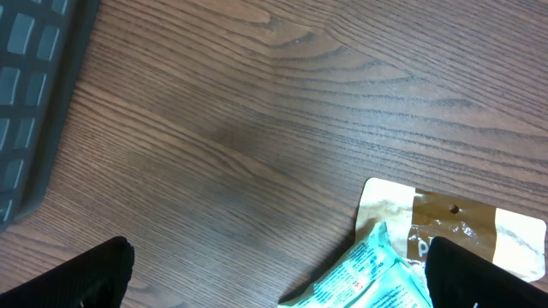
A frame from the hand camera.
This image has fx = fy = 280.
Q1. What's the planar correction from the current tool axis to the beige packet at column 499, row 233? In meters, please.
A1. right 0.195 m, down 0.094 m

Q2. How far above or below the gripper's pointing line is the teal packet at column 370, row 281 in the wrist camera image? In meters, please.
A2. down 0.117 m

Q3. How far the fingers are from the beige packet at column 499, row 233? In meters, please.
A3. 0.244 m

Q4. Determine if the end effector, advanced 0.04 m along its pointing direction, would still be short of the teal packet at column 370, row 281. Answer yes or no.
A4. yes

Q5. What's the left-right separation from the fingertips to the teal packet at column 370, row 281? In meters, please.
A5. right 0.078 m

